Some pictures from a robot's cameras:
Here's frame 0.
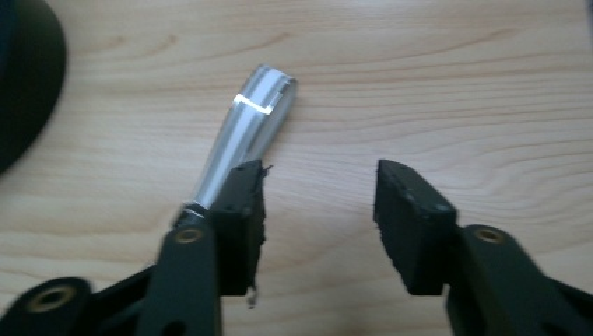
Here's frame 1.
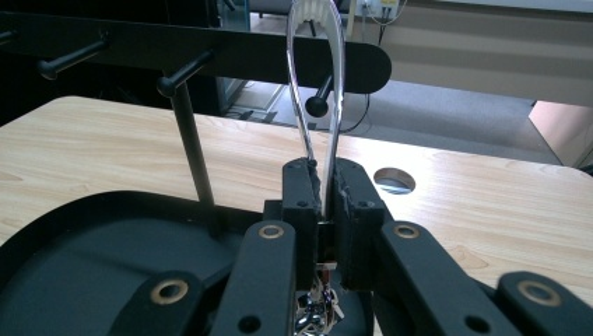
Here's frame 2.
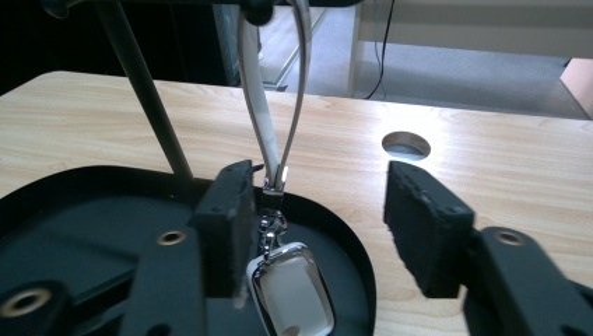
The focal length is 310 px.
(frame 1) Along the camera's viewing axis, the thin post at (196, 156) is 22.7cm out.
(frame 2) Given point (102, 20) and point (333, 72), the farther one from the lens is point (333, 72).
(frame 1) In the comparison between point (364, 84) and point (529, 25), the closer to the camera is point (364, 84).
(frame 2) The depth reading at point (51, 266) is 22.9cm.
